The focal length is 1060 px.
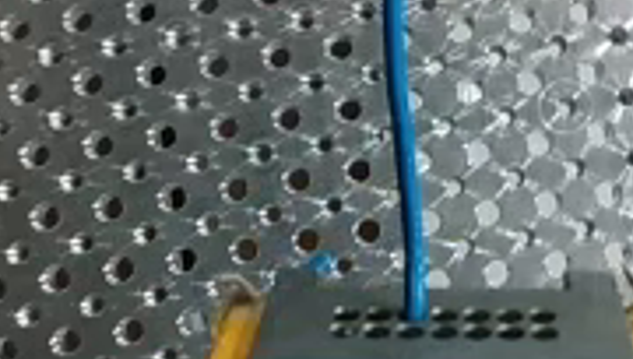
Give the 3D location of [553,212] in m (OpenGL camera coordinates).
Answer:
(0.079, -0.011, -0.350)

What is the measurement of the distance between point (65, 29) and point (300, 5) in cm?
7.7

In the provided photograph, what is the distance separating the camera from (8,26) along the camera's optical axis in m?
0.371

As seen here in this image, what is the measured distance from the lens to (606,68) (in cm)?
35.2

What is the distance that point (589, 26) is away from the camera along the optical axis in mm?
354

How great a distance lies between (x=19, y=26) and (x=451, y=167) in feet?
0.491

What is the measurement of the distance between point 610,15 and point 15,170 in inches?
7.94

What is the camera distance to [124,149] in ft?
1.173

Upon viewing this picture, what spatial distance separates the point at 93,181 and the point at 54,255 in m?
0.027

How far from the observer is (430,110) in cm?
35.2

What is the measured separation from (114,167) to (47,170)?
0.021 metres

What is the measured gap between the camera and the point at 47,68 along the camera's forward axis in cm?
36.4

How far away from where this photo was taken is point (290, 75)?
35.7cm

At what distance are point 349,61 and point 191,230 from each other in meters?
0.076

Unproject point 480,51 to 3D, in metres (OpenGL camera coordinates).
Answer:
(0.054, 0.043, -0.354)

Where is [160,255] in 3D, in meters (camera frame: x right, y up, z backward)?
(-0.051, -0.025, -0.353)

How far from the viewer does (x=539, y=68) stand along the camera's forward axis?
35.2cm

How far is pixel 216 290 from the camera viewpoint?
35.0 cm
